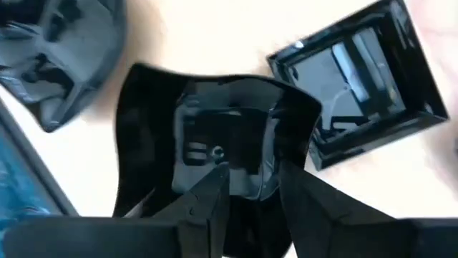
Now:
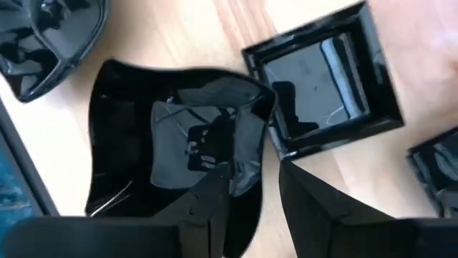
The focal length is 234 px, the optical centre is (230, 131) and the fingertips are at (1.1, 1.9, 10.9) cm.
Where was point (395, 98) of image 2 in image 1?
[436, 90]
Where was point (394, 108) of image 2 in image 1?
[435, 102]
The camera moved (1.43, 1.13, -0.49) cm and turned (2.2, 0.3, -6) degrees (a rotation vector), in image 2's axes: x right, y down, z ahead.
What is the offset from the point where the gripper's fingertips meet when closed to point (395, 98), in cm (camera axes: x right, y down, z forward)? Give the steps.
Same point in image 1: (436, 90)
Lens distortion: small
Without the rotation = (436, 90) rotated by (-2.2, -0.3, 6) degrees = (436, 121)
Disparity in x = 436 - 395 = 41 px
Pixels from centre = 436 - 230 = 206 px
Depth = (focal length × move right - pixels from centre × move ahead) / disparity = (234 × 1.43 - 206 × (-0.49)) / 41 = (334.62 - (-100.94)) / 41 = 435.56 / 41 = 10.6 cm
Right of the camera = (x - centre x) × depth / focal length = (395 - 230) × 10.6 / 234 = 7.5 cm
Down from the camera = (y - centre y) × depth / focal length = (98 - 131) × 10.6 / 234 = -1.5 cm
Offset = (right, down, depth) - fingertips = (7.5, -1.5, 10.6) - (1.1, 1.9, 10.9) = (6.4, -3.4, -0.3) cm
If I closed now, would that point be between the fingertips? no
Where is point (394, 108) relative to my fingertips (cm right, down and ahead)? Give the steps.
Same point in image 1: (435, 102)
Lens distortion: small
Without the rotation = (435, 102) rotated by (-2.2, -0.3, 6) degrees = (434, 133)
Disparity in x = 434 - 394 = 40 px
Pixels from centre = 434 - 230 = 204 px
Depth = (focal length × move right - pixels from centre × move ahead) / disparity = (234 × 1.43 - 204 × (-0.49)) / 40 = (334.62 - (-99.96)) / 40 = 434.58 / 40 = 10.9 cm
Right of the camera ≈ 7.8 cm
Down from the camera ≈ -1.1 cm
Offset = (right, down, depth) - fingertips = (7.8, -1.1, 10.9) - (1.1, 1.9, 10.9) = (6.7, -3.0, 0.0) cm
If I closed now, would that point be between the fingertips? no
